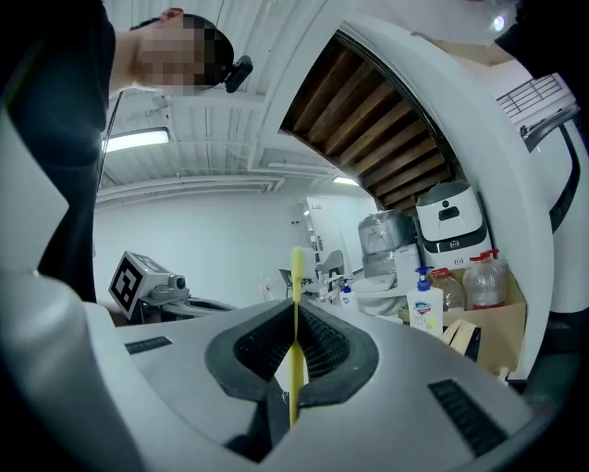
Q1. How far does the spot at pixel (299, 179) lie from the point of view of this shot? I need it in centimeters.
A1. The depth is 309.2 cm.

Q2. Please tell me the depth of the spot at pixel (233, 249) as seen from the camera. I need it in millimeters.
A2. Roughly 2269 mm from the viewpoint.

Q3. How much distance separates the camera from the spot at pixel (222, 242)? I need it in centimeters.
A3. Around 221.6 cm.

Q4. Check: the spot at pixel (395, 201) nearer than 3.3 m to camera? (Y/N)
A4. Y.

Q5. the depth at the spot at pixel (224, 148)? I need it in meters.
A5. The depth is 1.793 m.

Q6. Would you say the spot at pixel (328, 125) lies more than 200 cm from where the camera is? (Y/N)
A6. N.

